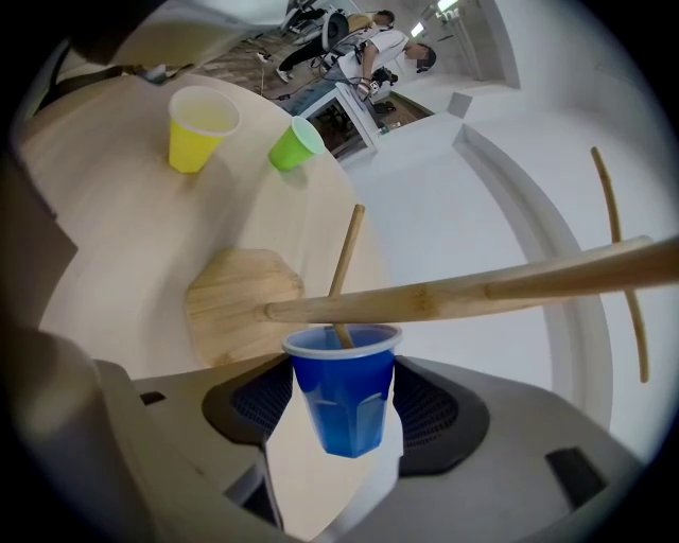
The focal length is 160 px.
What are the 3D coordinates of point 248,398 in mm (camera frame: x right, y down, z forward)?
(-35, 47, 47)

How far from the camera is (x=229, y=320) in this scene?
0.15 m

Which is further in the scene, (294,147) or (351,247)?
(294,147)

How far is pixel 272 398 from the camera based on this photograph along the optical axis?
0.06 m

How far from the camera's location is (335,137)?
2.12 m

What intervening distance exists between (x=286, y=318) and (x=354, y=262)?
30.3 cm

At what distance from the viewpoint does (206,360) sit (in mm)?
119

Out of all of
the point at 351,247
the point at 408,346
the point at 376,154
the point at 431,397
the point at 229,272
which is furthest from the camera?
the point at 376,154

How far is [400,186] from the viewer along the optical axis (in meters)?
1.07

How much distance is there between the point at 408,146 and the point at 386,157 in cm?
20.7

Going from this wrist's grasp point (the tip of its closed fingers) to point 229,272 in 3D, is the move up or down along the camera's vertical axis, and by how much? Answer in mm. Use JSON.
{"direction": "up", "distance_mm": 55}

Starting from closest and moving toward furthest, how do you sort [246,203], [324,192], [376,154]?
[246,203] < [324,192] < [376,154]

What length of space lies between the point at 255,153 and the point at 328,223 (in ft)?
0.65

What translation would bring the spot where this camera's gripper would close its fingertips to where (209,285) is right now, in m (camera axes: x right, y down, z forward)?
(-0.126, -0.040, 0.030)

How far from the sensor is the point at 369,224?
0.57 metres

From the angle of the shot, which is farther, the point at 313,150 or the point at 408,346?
the point at 408,346

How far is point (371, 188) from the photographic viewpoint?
1.26m

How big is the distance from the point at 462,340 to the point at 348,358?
65.0cm

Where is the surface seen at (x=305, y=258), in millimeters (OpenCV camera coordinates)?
(-61, -26, 270)

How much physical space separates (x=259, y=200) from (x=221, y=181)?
60mm

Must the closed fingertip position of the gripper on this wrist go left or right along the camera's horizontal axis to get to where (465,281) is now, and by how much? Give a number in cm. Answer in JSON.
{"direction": "right", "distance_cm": 6.6}

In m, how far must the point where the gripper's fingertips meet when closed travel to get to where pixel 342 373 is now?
0.04

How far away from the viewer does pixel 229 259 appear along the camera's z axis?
15.9 centimetres

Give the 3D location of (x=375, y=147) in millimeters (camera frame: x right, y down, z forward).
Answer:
(268, -970, 1039)

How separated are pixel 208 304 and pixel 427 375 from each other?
185 mm

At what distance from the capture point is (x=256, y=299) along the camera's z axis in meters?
0.18

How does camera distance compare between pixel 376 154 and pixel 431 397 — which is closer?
pixel 431 397
